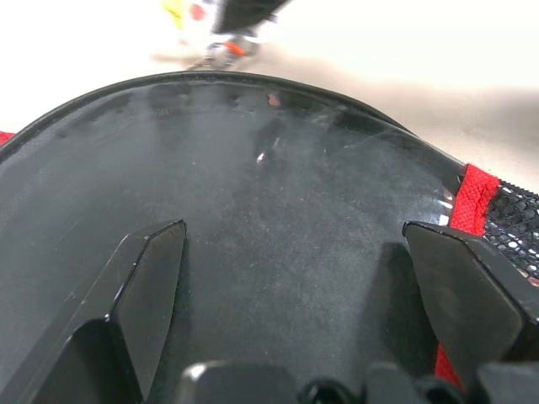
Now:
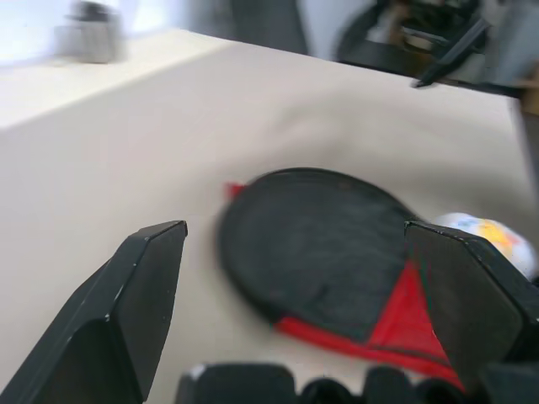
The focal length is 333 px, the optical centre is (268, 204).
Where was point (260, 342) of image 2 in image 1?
out of view
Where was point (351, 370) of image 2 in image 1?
out of view
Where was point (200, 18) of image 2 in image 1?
out of view
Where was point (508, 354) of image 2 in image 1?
on the gripper
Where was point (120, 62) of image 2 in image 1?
out of view
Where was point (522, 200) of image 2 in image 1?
out of view
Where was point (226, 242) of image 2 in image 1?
out of view
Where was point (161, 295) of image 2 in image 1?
on the gripper
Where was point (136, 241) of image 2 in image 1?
on the gripper
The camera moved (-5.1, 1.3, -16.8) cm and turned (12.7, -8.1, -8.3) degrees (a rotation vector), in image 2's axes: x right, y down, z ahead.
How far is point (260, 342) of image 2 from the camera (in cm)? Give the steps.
Match in image 1: out of view, so can't triangulate
Estimated depth ≈ 20.8 cm
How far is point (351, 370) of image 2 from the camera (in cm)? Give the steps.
Match in image 1: out of view, so can't triangulate
Estimated depth ≈ 19.8 cm
